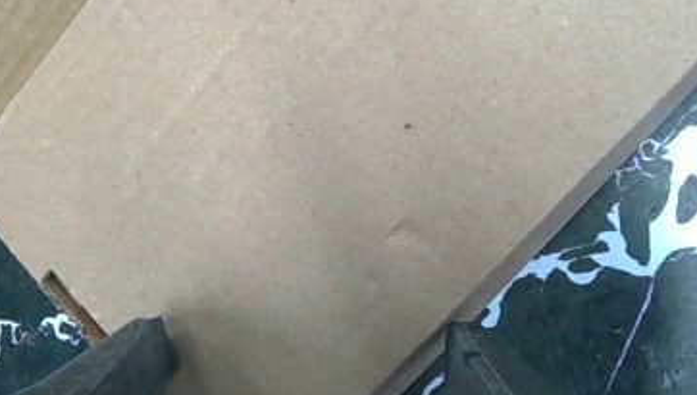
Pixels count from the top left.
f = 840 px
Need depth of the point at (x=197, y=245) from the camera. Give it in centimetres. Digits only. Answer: 15.0
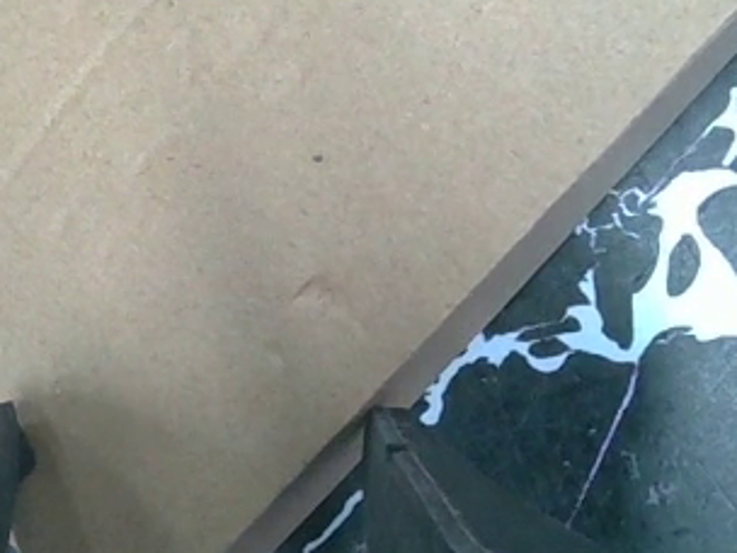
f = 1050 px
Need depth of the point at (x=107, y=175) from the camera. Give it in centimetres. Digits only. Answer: 14.5
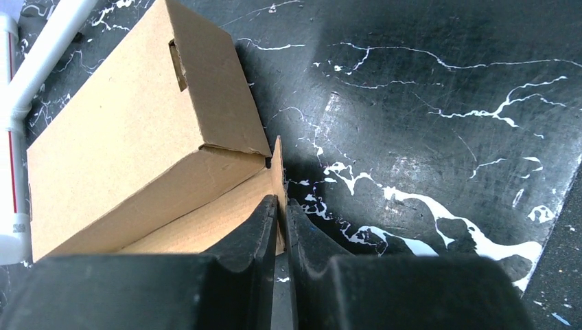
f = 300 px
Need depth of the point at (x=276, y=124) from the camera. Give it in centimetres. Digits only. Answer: 17.1
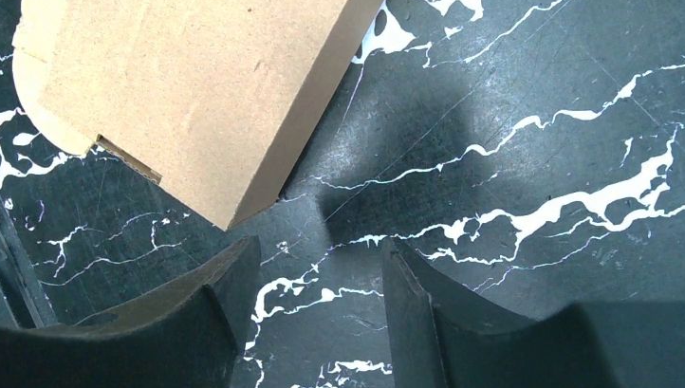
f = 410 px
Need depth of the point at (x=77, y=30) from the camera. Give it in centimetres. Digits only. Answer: 14.5
